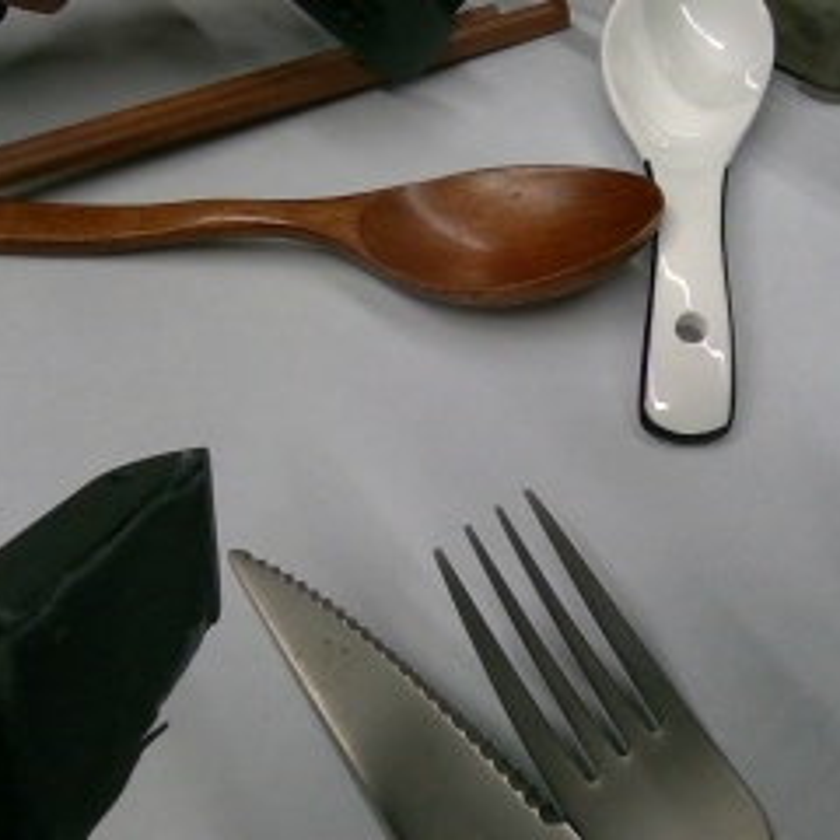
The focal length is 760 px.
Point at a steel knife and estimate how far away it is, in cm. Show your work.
Position in the image: (379, 719)
Opposite edges: (343, 758), (423, 679)
Size in pixels = sqrt((423 - 343)^2 + (758 - 679)^2) = 112 px
Physical size: about 1.6 cm
Distance = focal length * physical size / size in pixels = 760 * 1.6 / 112 = 10.9 cm
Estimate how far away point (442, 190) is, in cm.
16.6
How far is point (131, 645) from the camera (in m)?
0.066
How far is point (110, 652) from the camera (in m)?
0.063
